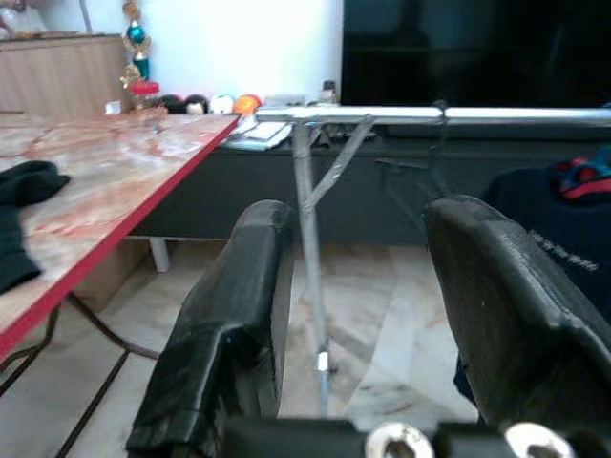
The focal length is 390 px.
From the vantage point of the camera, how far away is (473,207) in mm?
83

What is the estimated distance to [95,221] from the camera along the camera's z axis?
0.422 metres

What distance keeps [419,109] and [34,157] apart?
2.012 ft

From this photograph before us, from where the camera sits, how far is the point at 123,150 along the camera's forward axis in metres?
0.664

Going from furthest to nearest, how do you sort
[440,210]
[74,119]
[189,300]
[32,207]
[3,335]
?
1. [74,119]
2. [32,207]
3. [3,335]
4. [440,210]
5. [189,300]

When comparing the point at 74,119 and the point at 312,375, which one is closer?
the point at 74,119

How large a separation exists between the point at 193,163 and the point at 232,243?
595 millimetres

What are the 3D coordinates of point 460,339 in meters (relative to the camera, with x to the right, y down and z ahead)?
(0.032, 0.024, 0.080)

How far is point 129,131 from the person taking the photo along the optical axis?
78.2cm

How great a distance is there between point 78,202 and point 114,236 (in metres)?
0.097

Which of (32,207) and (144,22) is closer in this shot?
(32,207)

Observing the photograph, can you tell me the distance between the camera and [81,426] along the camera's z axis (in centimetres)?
84.6

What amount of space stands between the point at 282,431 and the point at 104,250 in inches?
15.91

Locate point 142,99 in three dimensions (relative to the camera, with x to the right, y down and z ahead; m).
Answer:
(-0.611, -0.460, 1.445)

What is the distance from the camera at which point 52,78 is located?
1.152 metres

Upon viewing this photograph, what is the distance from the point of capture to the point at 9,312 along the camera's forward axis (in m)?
0.291

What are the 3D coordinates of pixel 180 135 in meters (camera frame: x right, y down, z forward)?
(-0.242, -0.169, 0.750)

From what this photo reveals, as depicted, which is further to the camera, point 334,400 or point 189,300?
point 334,400

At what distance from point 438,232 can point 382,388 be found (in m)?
1.169

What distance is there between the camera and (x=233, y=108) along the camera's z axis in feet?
4.991

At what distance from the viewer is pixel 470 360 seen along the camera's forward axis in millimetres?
75

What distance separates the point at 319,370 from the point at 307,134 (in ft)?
1.683

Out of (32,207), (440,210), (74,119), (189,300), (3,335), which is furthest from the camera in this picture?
(74,119)
